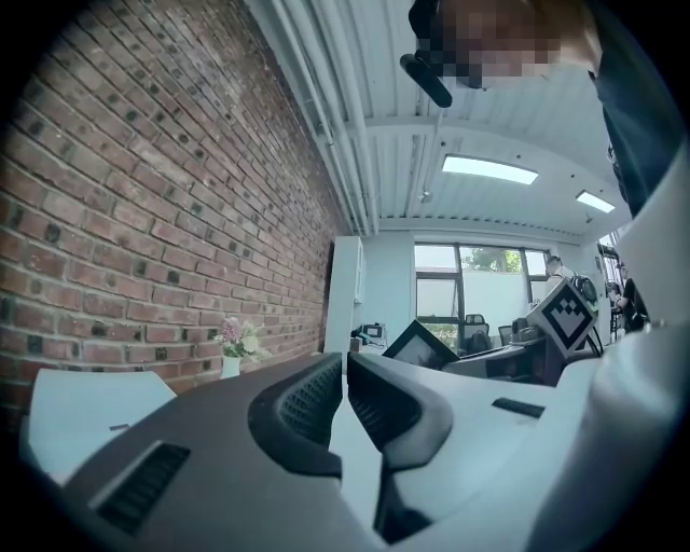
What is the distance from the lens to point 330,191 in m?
1.747

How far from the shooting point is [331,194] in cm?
179.1

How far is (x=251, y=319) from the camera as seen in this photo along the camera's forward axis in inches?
28.33

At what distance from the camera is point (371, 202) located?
2053 mm

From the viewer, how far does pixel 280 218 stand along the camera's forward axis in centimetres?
92.4

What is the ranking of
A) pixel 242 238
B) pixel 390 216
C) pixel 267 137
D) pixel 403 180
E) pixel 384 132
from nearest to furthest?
pixel 242 238 < pixel 267 137 < pixel 384 132 < pixel 403 180 < pixel 390 216

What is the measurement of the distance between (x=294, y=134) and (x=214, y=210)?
35.45 inches

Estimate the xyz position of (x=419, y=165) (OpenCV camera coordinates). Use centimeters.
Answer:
(96.6, -139.2, 178.1)

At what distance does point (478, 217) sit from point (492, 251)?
0.976 m

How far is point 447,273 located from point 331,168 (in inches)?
113.00

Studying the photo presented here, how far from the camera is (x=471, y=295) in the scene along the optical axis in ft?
9.262

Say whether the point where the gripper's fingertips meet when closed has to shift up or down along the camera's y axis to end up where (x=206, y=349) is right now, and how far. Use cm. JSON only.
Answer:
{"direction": "down", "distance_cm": 23.4}

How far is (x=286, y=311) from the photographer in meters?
1.021

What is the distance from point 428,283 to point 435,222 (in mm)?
1201

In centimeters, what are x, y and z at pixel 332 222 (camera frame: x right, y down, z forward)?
(-14.6, -59.3, 186.5)

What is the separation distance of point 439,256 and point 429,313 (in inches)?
46.85

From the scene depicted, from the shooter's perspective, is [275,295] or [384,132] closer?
[275,295]

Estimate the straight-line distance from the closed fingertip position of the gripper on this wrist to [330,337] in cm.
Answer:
155.1

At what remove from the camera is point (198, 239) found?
0.450m

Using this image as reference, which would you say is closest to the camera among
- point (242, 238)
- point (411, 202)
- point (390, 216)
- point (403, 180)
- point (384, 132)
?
point (242, 238)

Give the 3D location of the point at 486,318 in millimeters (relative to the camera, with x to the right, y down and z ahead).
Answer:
(2896, 933, 2666)

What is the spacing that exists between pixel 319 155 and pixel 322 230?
75.7 cm

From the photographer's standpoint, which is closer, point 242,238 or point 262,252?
point 242,238

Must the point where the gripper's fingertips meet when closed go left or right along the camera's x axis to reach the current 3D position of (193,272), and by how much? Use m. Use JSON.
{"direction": "left", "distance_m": 0.521}

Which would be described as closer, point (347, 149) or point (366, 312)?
point (347, 149)

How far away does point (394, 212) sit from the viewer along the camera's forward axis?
9.607 feet

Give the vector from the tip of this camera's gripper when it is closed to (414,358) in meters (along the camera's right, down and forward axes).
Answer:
(0.092, 0.069, 0.099)
